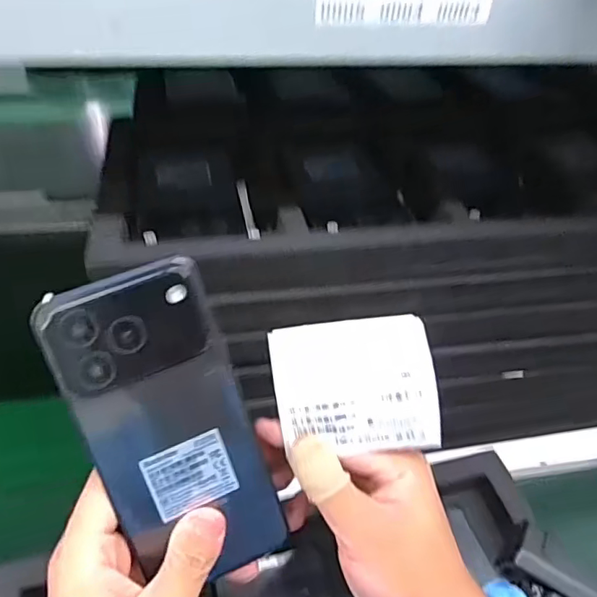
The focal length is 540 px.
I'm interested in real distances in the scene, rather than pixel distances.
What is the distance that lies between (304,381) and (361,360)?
32 mm

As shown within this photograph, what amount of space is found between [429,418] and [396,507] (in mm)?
49

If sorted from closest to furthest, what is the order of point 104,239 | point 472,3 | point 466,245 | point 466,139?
point 472,3
point 104,239
point 466,245
point 466,139

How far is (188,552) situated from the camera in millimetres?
253

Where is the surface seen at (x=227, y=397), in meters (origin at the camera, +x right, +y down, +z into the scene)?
(-0.035, 0.049, 0.269)

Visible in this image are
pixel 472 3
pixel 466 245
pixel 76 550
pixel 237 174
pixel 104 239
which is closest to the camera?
pixel 76 550

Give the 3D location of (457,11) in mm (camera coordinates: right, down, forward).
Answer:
(81, -147, 277)

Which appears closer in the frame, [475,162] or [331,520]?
[331,520]

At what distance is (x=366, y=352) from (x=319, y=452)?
0.191ft

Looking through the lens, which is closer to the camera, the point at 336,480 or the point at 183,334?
the point at 183,334

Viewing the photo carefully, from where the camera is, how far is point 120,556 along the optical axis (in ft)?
0.83

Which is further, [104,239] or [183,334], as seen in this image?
[104,239]

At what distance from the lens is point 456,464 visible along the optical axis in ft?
1.44

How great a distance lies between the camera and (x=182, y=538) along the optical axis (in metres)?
0.26

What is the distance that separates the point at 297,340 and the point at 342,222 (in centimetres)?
12.7

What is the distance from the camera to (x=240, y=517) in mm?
275

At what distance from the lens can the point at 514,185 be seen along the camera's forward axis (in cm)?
45.2

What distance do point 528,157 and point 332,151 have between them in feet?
0.61

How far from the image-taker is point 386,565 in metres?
0.27

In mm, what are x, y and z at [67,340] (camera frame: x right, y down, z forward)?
(-101, 18, 235)

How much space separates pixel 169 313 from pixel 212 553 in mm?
118

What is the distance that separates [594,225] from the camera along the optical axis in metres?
0.37

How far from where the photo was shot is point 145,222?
0.35 meters
